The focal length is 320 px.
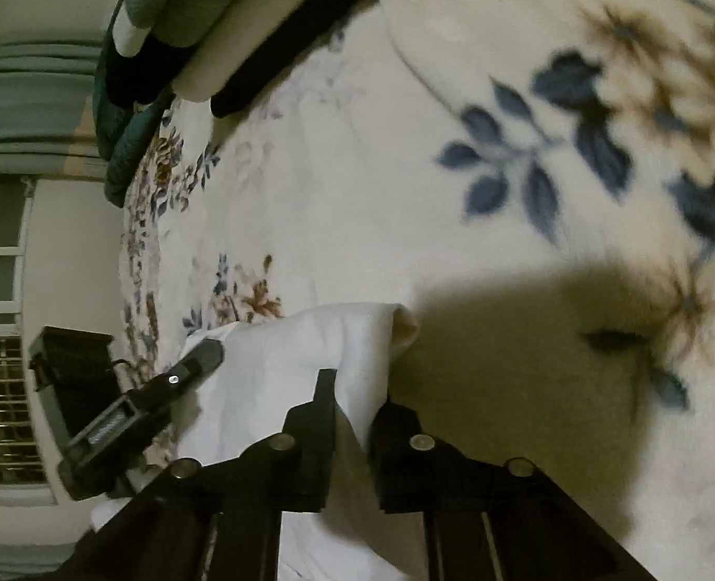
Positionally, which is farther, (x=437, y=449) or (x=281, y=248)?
(x=281, y=248)

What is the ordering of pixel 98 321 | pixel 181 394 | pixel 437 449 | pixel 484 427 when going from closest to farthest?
pixel 437 449 < pixel 484 427 < pixel 181 394 < pixel 98 321

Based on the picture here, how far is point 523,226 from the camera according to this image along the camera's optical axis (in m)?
0.103

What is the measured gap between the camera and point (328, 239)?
0.173 m

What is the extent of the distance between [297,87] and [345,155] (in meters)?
0.089

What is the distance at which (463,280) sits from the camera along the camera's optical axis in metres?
0.121

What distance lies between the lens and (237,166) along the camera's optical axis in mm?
253

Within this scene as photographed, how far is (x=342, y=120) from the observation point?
0.168 meters

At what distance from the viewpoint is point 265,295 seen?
0.214 metres

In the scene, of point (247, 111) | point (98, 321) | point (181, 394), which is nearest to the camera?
point (181, 394)

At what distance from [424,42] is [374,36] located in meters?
0.042

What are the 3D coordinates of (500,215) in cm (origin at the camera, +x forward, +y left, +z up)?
(11.0, -5.3, 2.8)

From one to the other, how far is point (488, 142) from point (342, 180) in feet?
0.269

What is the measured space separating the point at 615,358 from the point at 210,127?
1.308ft

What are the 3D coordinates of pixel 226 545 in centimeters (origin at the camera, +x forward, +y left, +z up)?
(4.2, 2.4, -4.7)

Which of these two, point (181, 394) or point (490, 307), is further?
point (181, 394)

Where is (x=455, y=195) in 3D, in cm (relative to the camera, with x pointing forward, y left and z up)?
(12.3, -4.0, 3.8)

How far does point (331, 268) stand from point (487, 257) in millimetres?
85

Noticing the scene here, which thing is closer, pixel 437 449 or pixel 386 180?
pixel 437 449

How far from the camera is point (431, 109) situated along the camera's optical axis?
0.129 metres

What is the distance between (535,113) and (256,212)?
194 millimetres

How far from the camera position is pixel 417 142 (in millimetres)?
135

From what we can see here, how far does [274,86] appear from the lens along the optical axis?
221 mm
